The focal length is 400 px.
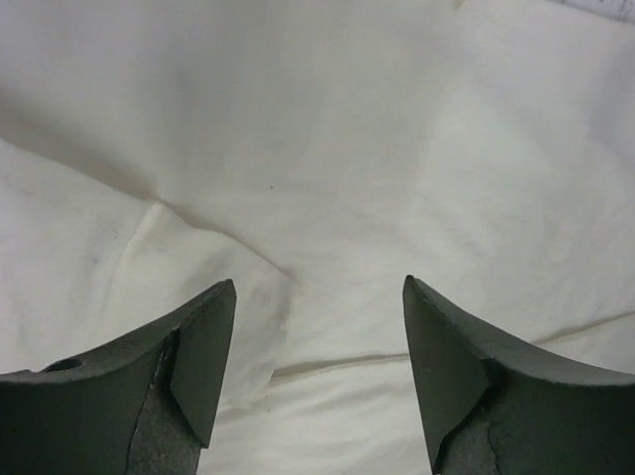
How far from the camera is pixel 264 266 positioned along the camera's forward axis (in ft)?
0.703

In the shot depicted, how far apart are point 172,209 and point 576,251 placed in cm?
28.8

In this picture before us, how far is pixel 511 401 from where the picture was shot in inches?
2.57

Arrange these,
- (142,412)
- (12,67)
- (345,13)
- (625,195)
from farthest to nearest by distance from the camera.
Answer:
1. (625,195)
2. (345,13)
3. (12,67)
4. (142,412)

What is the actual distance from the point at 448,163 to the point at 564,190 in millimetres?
102

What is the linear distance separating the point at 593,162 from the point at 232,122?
0.241 metres

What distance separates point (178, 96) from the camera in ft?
0.551

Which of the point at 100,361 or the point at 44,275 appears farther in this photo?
the point at 44,275

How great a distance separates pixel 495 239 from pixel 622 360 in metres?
0.261

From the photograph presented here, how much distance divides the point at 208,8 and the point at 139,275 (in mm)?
122

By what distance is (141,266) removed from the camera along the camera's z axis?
0.630 feet

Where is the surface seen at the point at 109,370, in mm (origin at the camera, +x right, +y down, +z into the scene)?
(-36, 23, 69)

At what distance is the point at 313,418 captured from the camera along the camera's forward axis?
27.4cm

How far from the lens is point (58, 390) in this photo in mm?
51

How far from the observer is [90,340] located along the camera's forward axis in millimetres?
198

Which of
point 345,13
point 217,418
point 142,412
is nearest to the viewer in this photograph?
point 142,412

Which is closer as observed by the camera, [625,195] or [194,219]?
[194,219]

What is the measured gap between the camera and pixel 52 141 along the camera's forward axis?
15.9 cm

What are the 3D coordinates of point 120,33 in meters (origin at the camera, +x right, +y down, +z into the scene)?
(-0.075, -0.078, 0.152)

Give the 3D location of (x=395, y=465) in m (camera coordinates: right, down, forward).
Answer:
(0.065, 0.192, 0.335)

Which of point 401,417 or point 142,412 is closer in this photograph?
point 142,412

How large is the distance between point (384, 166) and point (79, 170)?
0.143 meters

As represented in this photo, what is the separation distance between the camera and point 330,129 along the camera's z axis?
7.72 inches
